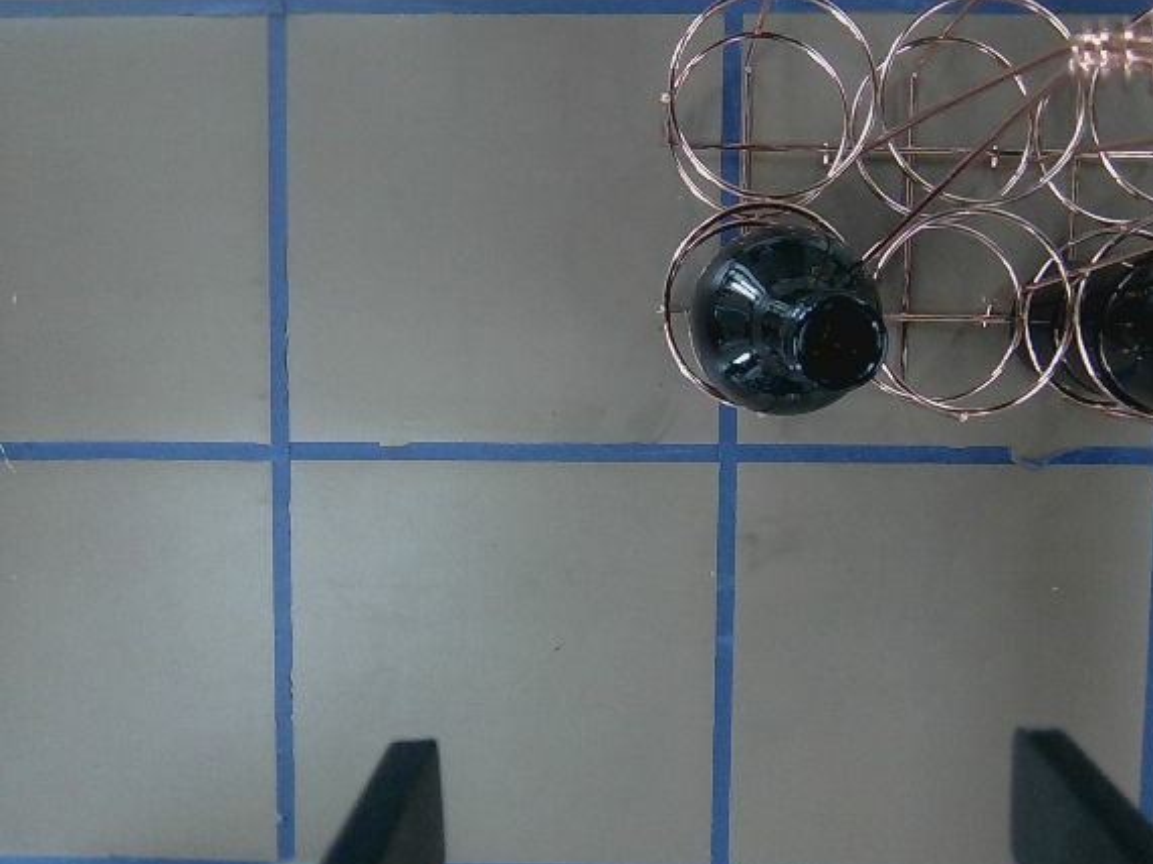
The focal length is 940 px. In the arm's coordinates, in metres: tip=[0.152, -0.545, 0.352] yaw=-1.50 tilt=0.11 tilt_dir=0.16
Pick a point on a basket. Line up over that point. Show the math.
Basket: at (950, 89)
Spot straight below the gripper: (681, 513)
Gap right in the picture ≈ 0.146 m
Gap up in the picture ≈ 0.223 m
Picture right, in the arm's axes = (cos(yaw), sin(yaw)) = (cos(-1.50), sin(-1.50)) = (0.071, -0.997)
Picture up, in the arm's axes = (-sin(yaw), cos(yaw)) = (0.997, 0.071)
Move = gap right × picture right + gap up × picture up = 0.146 × (0.071, -0.997) + 0.223 × (0.997, 0.071) = (0.233, -0.130) m
Target = tip + move = (0.152, -0.545) + (0.233, -0.130) = (0.385, -0.675) m
Length of the move = √(0.233² + (-0.130)²) = 0.267 m
Lined up already (within 0.02 m)? 0.267 ≥ 0.02, so no
